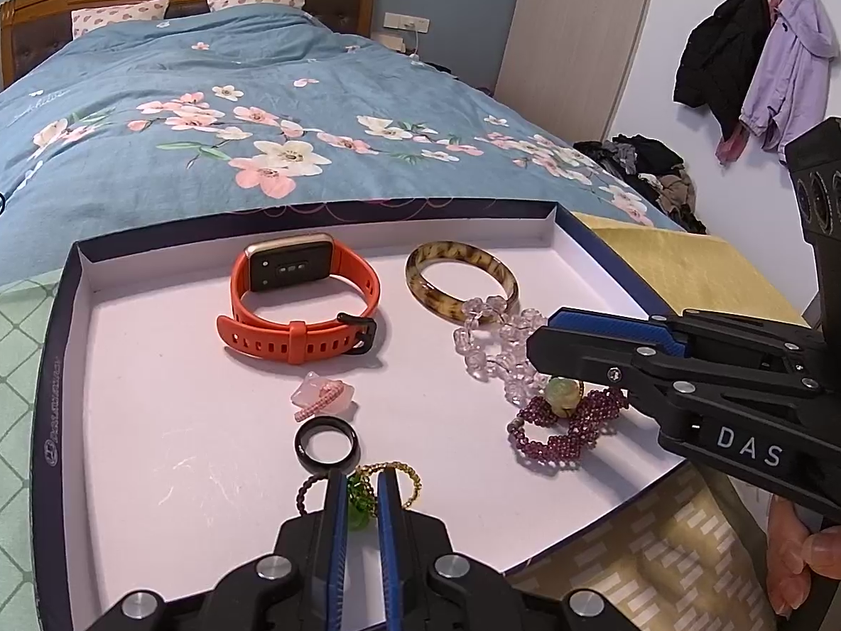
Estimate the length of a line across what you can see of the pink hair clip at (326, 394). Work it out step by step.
Real span ≈ 2.4 cm
Edges: (290, 401), (354, 389)
Apparent span = √((354 − 290)² + (401 − 389)²) = 65 px
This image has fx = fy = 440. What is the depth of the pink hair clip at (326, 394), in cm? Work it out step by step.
Distance from the camera = focal length × real span / apparent span = 440 × 2.4 / 65 = 16.2 cm
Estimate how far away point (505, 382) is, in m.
0.18
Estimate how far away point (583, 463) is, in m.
0.16
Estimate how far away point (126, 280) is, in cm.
19.0
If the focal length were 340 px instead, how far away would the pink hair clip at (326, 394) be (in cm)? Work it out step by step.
Distance from the camera = focal length × real span / apparent span = 340 × 2.4 / 65 = 12.6 cm
